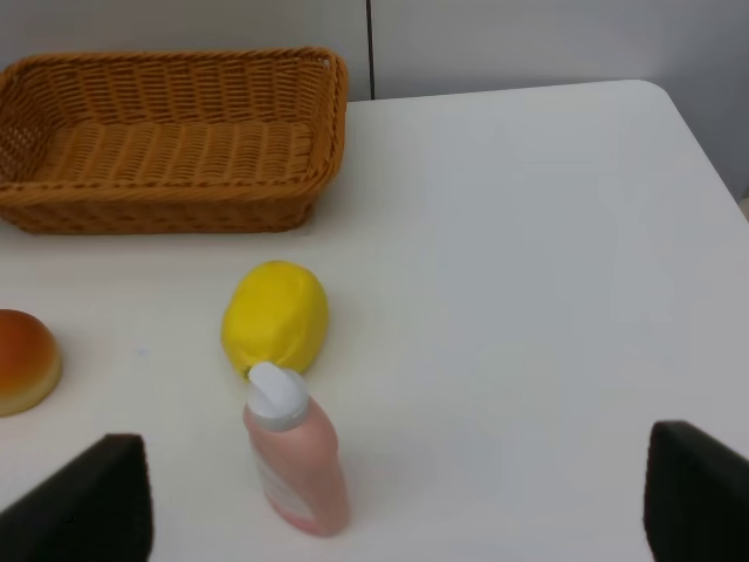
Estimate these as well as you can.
the pink bottle aperture needed: 4.3 cm
